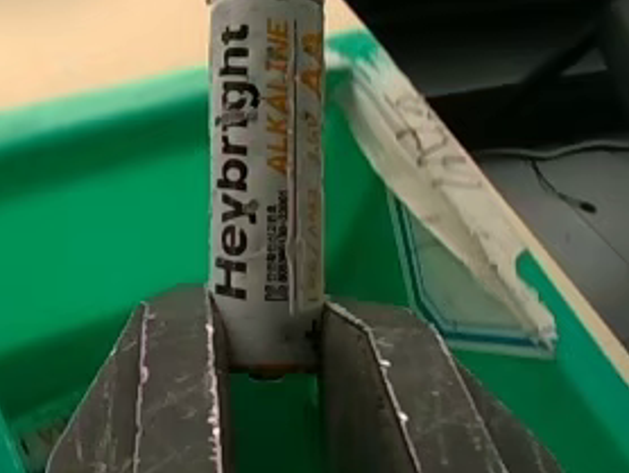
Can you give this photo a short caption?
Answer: Gripper holding a Heybright AA battery
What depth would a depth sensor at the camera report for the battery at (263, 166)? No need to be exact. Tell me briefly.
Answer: About 104 millimeters from the camera.
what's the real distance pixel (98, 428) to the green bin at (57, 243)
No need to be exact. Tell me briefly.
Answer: Just about 130 millimeters.
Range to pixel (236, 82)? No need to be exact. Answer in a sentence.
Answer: It's about 104 millimeters away.
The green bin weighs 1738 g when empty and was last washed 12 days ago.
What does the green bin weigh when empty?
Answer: 1738 g
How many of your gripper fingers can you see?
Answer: I can see two of my gripper fingers.
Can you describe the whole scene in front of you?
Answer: My dark, scratched gripper is holding a Heybright alkaline AA battery upright over a green bin. The bin's right rim has a worn whitish strip with handwriting on it, and there is a clear, blue-edged piece on the side below. Beyond the bin are a pale tabletop, some dark shapes and a thin cable on a grey surface.
